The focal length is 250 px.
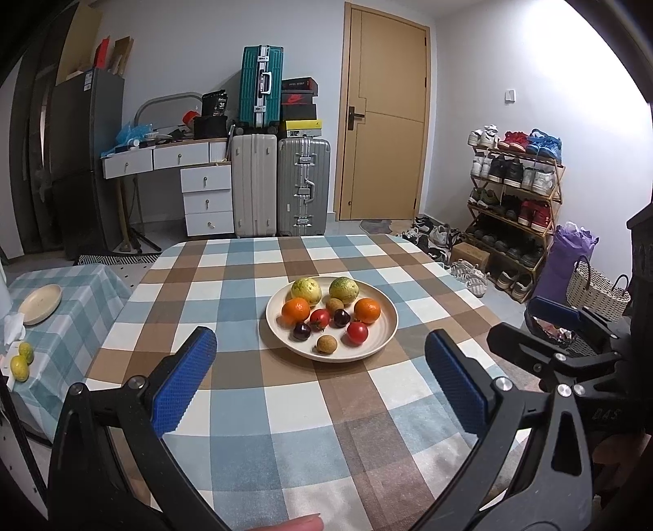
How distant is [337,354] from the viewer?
354 millimetres

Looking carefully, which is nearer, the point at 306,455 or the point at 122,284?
the point at 306,455

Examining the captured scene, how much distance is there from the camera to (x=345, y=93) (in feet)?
7.125

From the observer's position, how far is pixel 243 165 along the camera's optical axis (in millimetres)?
1618

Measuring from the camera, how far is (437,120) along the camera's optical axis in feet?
8.139

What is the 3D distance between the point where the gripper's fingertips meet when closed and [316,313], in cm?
27.5

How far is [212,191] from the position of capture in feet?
5.505

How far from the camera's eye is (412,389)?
0.298 metres

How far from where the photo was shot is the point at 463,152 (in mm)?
2170

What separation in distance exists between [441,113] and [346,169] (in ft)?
4.635

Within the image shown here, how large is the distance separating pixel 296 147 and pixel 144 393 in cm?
179.5

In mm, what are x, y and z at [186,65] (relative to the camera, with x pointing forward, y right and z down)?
(1613, -1272, -1818)

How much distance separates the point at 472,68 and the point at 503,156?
131.9 cm

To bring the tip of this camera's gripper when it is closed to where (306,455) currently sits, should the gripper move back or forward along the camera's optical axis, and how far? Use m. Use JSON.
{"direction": "forward", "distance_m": 0.082}

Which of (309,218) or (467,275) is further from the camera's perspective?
(309,218)

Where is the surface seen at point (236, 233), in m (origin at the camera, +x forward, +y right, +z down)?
(1.823, -0.634, -0.176)

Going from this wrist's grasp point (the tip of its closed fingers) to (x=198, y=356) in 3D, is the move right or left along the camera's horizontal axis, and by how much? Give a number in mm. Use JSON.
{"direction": "left", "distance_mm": 55}

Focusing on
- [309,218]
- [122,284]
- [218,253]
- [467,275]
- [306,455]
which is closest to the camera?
[306,455]

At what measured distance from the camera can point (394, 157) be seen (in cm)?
257.1

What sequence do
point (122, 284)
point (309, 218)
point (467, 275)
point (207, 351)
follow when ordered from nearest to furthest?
point (207, 351) → point (122, 284) → point (467, 275) → point (309, 218)

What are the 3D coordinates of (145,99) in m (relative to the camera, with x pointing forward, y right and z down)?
(1.636, -1.691, -1.526)

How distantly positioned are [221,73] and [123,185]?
137.3 cm

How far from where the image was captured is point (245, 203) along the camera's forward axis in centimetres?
173.5

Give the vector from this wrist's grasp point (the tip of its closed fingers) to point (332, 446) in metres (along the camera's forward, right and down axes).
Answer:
(0.094, 0.015, 0.178)

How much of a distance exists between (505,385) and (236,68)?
8.577ft

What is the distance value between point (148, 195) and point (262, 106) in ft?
4.670
